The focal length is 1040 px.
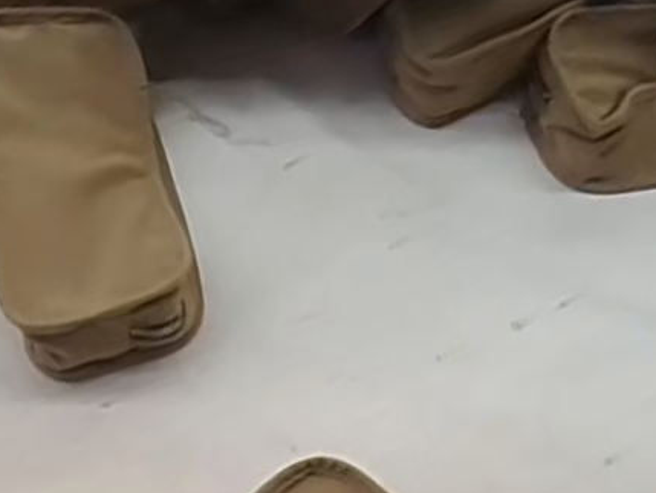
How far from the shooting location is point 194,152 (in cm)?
55.7

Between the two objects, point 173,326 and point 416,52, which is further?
point 416,52

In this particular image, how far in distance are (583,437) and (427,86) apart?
199 mm

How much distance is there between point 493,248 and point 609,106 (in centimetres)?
9.7

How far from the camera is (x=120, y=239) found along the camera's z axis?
1.580 feet

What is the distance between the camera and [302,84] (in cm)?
59.6

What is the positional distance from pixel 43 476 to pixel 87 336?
0.06 metres

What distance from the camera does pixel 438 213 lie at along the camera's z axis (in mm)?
546

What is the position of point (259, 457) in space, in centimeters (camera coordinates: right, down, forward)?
(-3.1, 9.4, 47.3)

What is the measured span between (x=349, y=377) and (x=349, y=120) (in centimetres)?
15.7

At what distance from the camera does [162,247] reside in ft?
1.59

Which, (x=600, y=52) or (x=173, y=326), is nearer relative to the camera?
(x=173, y=326)

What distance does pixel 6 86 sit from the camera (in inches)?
19.95

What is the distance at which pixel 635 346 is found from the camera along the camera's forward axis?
516 mm

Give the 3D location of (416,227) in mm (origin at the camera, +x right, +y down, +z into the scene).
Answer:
(46, -10, 542)

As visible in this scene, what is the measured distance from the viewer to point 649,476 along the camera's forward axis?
47.5 cm

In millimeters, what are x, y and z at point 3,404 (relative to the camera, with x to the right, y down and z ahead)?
(-146, 71, 474)

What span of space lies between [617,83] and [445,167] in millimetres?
103

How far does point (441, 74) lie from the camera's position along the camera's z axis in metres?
0.55

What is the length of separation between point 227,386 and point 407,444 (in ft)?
0.29

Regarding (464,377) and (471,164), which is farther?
(471,164)
